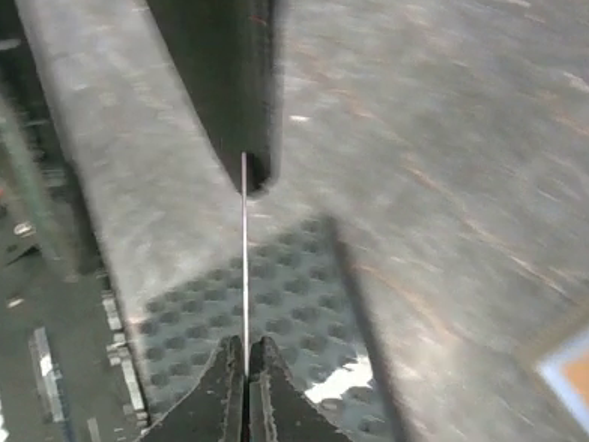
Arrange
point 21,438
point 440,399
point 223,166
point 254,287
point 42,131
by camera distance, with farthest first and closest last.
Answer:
point 21,438 → point 254,287 → point 440,399 → point 223,166 → point 42,131

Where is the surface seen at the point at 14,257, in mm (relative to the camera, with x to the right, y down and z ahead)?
(-208, 27, 469)

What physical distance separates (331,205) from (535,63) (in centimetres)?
12.4

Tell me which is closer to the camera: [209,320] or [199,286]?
[209,320]

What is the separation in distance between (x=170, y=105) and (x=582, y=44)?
255 millimetres

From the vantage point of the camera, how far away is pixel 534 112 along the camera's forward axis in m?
0.33

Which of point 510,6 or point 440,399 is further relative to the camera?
point 510,6

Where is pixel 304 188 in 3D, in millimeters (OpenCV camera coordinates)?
(5, -18, 377)

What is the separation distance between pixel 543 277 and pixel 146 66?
31.4cm

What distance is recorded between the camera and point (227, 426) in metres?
0.09

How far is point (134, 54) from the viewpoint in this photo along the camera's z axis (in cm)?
48.8

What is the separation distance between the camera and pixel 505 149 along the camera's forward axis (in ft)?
1.08

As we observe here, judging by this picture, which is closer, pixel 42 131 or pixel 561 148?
pixel 42 131

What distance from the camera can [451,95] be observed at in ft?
1.16

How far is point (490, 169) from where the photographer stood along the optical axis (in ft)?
1.08

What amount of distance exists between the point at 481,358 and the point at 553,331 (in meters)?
0.03

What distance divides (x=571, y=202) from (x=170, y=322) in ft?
0.71

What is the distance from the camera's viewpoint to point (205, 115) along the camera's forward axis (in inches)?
6.16

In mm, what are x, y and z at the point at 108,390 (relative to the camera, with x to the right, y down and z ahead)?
(-117, 106, 396)

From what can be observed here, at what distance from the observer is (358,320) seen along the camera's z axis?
32.1 centimetres

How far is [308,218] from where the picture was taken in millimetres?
356

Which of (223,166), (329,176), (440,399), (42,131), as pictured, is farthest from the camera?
(329,176)
